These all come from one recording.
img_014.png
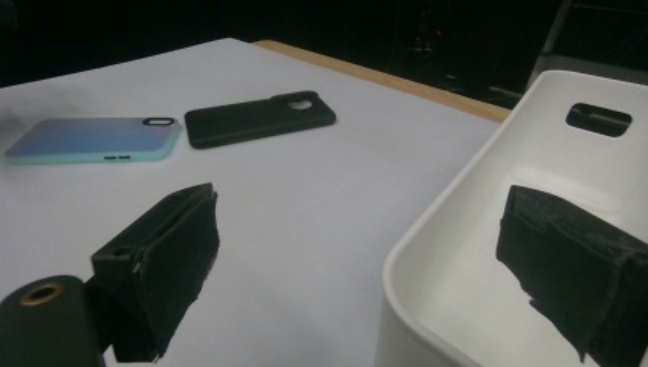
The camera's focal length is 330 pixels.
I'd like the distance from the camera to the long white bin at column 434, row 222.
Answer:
13.8 cm
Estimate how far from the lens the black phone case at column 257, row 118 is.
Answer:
37.3 cm
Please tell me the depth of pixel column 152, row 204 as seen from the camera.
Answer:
27.3 cm
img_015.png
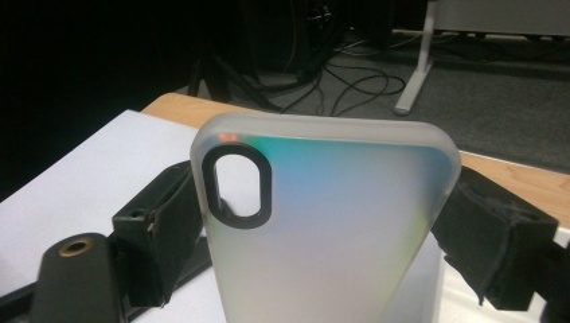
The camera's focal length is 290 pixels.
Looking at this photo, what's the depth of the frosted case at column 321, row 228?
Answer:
8.3 cm
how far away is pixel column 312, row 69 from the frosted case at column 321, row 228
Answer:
168.6 cm
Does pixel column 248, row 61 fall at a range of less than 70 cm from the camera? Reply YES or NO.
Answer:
NO
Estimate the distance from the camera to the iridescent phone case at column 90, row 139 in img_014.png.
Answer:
34.0 cm
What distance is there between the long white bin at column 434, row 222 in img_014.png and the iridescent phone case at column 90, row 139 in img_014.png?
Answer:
35.5 cm
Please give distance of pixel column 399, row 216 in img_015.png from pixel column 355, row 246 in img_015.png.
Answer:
1.6 cm
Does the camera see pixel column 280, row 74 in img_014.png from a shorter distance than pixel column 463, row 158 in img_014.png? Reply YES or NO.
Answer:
NO
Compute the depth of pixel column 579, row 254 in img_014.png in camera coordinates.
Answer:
6.6 cm
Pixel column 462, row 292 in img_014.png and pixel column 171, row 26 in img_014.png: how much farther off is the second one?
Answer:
95.2 cm
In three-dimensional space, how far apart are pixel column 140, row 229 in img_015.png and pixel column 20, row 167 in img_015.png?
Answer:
119.3 cm
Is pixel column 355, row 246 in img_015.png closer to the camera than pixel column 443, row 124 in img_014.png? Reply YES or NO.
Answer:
YES
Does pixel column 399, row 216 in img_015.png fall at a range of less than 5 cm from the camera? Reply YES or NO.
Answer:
NO
